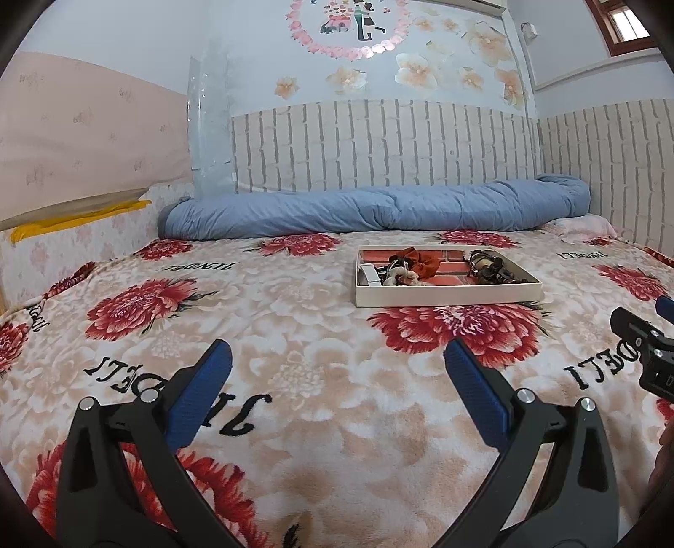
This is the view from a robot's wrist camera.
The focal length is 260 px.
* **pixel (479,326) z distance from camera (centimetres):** 31.1
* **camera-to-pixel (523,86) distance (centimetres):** 99.7
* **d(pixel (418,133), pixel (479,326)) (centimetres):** 120.0
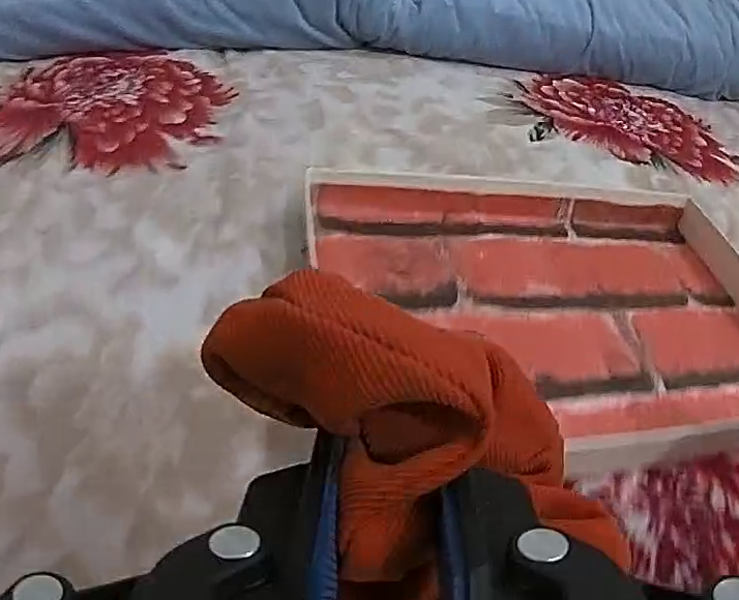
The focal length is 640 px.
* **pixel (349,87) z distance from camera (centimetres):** 64.3
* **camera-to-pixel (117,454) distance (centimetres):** 28.0
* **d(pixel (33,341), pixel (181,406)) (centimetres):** 9.9
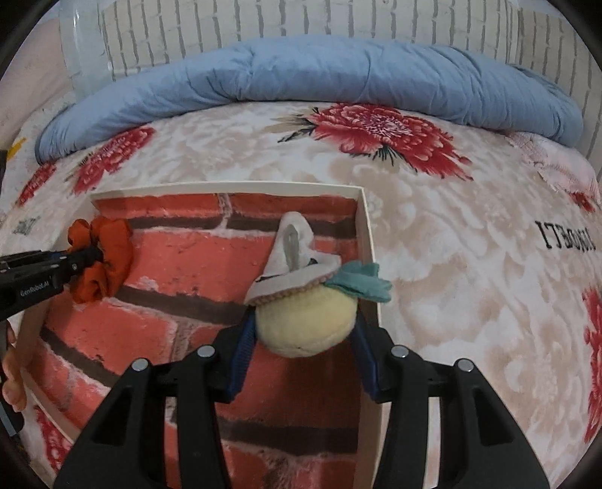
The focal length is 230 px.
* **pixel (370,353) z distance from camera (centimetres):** 7.6
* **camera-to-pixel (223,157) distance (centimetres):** 27.4
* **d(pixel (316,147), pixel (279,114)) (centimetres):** 16.2
